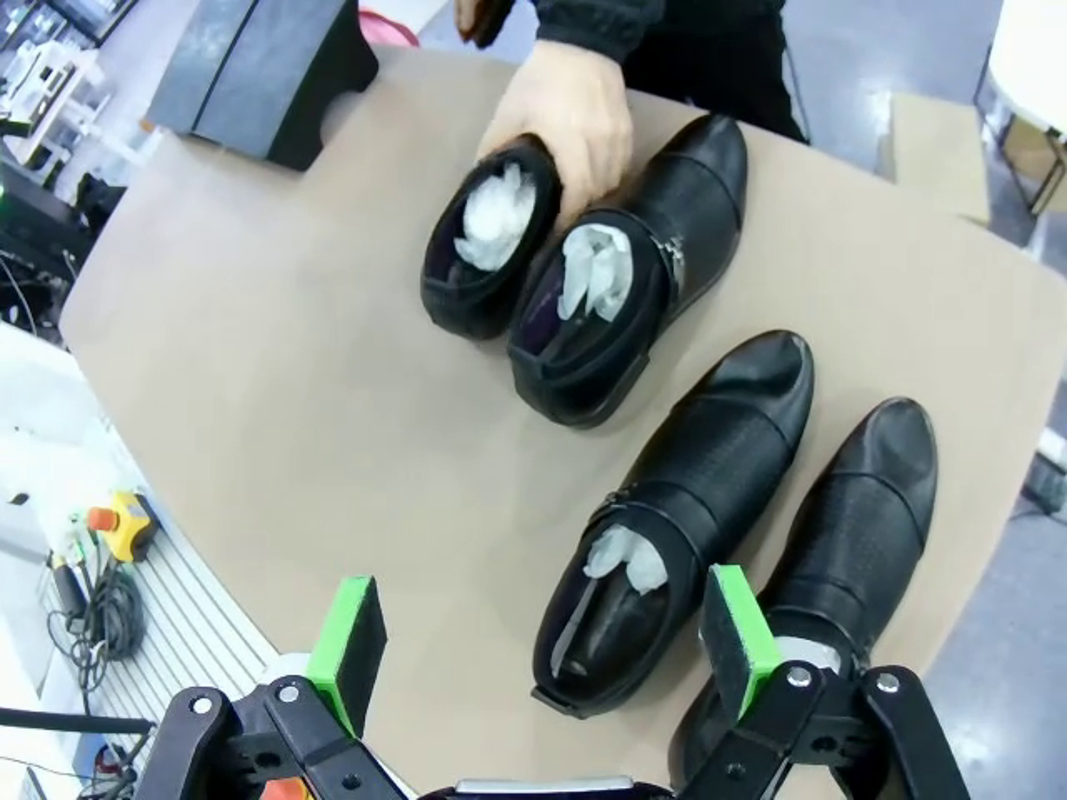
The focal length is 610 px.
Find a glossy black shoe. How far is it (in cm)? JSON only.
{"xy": [706, 475], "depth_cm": 32.8}
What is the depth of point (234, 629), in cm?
66.5
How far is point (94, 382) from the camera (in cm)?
69.6
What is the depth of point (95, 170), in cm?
269.8
